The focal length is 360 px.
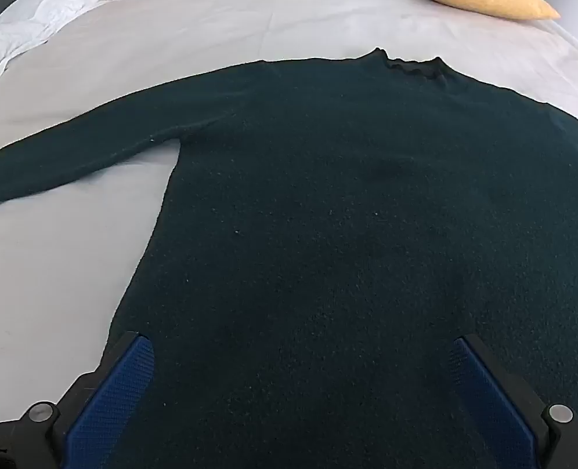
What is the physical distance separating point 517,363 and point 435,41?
72.5cm

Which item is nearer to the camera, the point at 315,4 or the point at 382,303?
the point at 382,303

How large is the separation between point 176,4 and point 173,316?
39.20 inches

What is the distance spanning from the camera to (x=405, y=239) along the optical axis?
0.978 feet

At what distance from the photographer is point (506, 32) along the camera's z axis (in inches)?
30.64

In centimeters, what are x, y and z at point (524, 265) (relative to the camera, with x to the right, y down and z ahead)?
(21.7, 2.8, 28.1)

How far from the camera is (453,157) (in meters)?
0.37

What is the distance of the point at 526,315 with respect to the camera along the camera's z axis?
0.25m

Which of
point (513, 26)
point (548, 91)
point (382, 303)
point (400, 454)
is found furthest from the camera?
point (513, 26)

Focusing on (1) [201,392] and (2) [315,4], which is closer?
(1) [201,392]

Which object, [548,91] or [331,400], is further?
[548,91]

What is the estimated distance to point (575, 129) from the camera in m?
0.43

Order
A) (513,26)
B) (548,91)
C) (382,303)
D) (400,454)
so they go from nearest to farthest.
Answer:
(400,454) → (382,303) → (548,91) → (513,26)

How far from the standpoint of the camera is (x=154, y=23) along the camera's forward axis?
76.5cm

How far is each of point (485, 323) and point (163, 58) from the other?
69.1 cm

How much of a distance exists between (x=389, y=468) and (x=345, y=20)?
859 millimetres

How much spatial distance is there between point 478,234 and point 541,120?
0.991 ft

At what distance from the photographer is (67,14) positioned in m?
0.84

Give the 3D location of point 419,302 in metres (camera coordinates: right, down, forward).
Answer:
(0.101, 0.053, 0.263)

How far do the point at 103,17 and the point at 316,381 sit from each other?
116.3 centimetres

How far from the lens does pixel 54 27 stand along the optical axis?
810 millimetres

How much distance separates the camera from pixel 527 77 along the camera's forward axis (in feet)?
2.01

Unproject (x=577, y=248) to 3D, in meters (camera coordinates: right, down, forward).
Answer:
(0.303, 0.014, 0.289)
